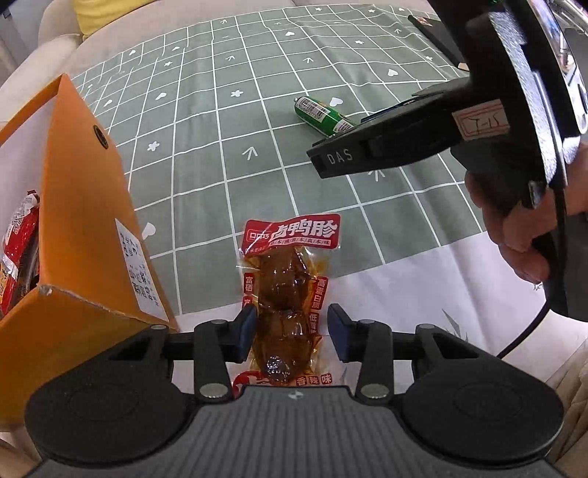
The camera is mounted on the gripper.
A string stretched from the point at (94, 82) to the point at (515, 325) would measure 674 mm.
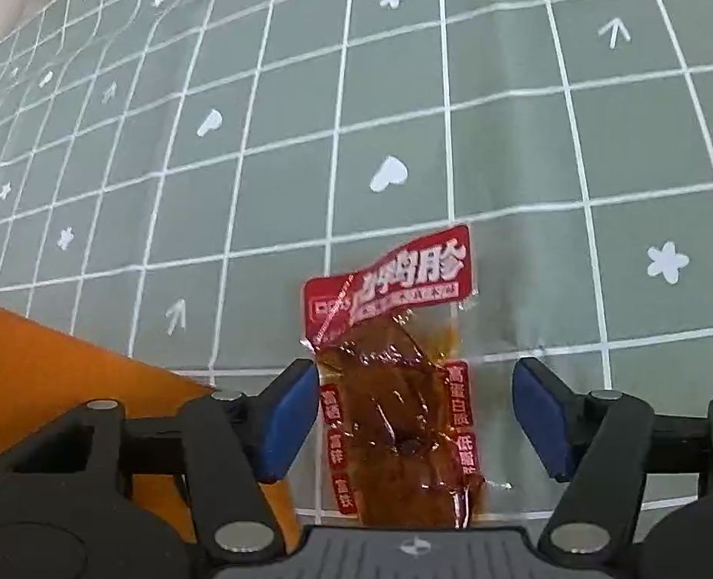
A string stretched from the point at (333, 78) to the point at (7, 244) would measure 235 mm.
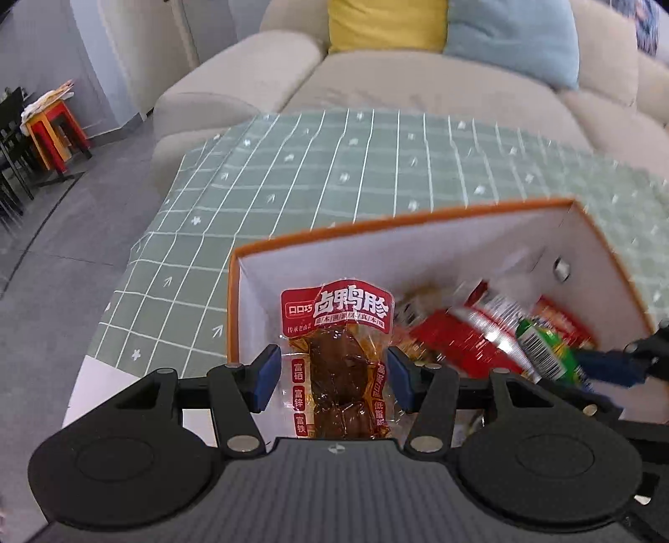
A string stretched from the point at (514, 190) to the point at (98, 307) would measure 1200 mm.
